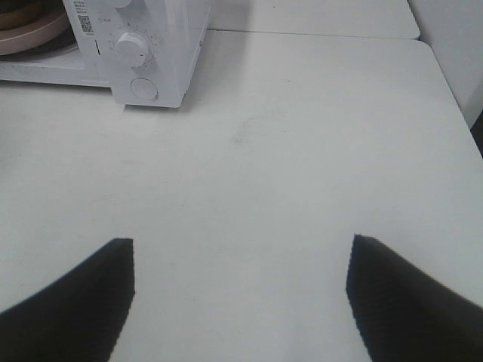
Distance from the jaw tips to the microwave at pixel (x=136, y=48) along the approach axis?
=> 36.4 cm
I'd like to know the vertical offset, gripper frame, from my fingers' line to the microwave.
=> 4.3 cm up
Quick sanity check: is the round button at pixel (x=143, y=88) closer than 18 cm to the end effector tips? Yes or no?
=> No
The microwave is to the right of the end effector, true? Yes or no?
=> No
